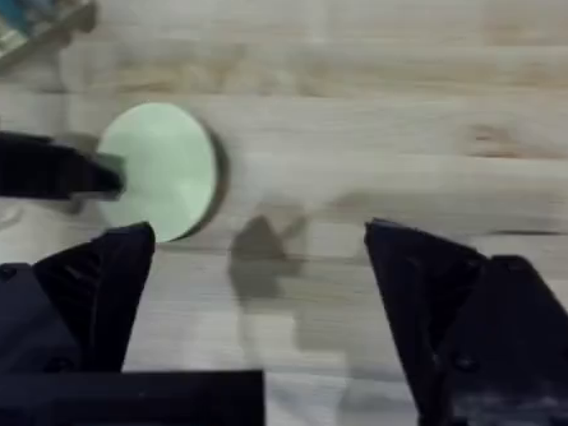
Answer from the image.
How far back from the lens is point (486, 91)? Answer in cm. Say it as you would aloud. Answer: thirty-eight centimetres
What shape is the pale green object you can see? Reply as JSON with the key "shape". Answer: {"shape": "round"}
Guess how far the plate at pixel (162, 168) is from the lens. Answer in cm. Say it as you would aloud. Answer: thirty-nine centimetres
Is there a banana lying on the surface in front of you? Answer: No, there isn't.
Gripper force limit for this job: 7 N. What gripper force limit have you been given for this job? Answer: 7 N
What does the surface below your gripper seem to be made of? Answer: Wood, or something wood-look
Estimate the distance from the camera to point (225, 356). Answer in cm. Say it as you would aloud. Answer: thirty-eight centimetres
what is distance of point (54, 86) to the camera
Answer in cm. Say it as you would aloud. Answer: forty centimetres
